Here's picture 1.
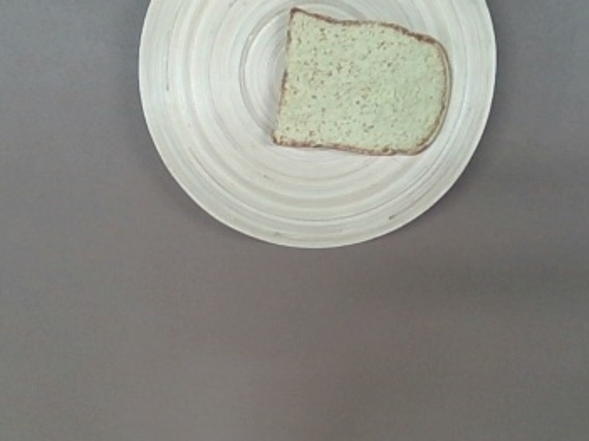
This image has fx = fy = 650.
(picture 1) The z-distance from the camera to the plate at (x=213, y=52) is 0.579 metres.
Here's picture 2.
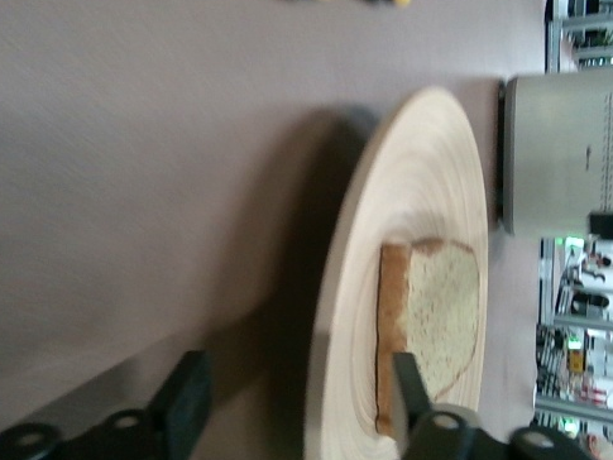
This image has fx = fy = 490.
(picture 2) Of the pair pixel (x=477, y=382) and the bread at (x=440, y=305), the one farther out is pixel (x=477, y=382).
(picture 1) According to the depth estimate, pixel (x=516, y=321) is 0.635 metres from the camera.
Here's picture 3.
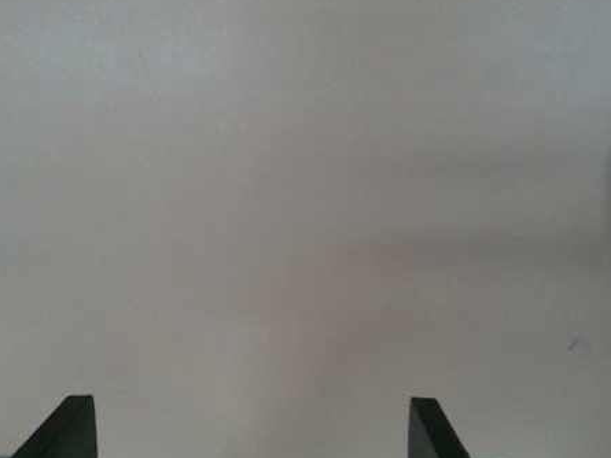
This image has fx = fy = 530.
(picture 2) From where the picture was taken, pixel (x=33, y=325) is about 0.131 metres away.
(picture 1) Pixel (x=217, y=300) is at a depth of 0.641 metres.
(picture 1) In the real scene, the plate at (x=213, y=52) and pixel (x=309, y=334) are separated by 0.283 metres, point to point.
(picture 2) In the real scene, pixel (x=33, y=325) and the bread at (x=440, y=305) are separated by 0.268 metres, point to point.
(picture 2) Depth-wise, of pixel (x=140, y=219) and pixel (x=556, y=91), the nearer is pixel (x=140, y=219).
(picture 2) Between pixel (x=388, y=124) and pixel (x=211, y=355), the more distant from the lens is pixel (x=388, y=124).
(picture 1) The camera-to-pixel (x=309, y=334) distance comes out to 0.645 metres.
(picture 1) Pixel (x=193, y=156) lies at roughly 0.588 metres from the camera.
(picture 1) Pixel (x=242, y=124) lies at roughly 0.595 metres from the camera.
